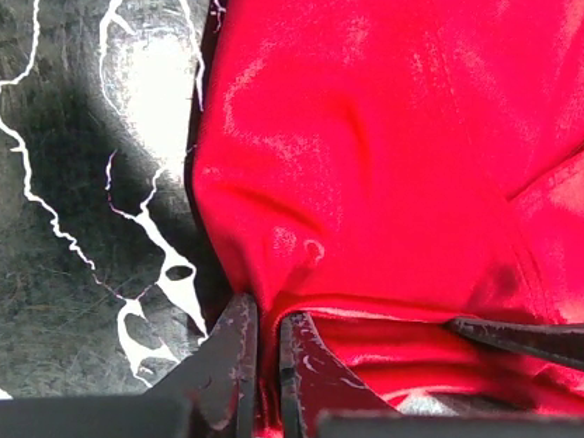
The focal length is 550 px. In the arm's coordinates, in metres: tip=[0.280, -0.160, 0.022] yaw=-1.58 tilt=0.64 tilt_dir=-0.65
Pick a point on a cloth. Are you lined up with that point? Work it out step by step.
Cloth: at (468, 100)
Where the gripper would land if it went straight down: (274, 310)
Error right in the image ~ 0.066 m
Error up in the image ~ 0.053 m
Image right, in the arm's axes = (cos(yaw), sin(yaw)) = (cos(-1.58), sin(-1.58)) = (-0.009, -1.000)
Image up, in the arm's axes = (-sin(yaw), cos(yaw)) = (1.000, -0.009)
Move = error right * image right + error up * image up = 0.066 * (-0.009, -1.000) + 0.053 * (1.000, -0.009) = (0.052, -0.066) m
New position = tip + move = (0.280, -0.160) + (0.052, -0.066) = (0.332, -0.226) m
Distance to move = sqrt(0.052**2 + (-0.066)**2) = 0.084 m
Lined up (within 0.02 m)? 0.084 >= 0.02, so no
